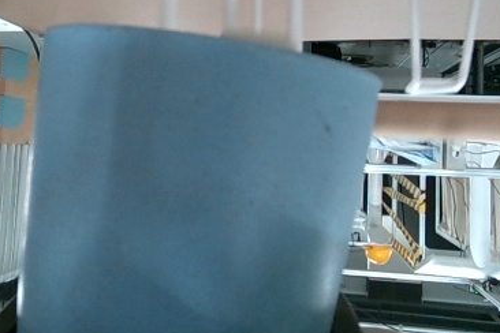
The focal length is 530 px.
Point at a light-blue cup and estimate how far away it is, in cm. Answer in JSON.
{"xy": [198, 163], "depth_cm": 11.1}
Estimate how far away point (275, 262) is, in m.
0.119
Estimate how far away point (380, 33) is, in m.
0.789
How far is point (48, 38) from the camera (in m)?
0.130
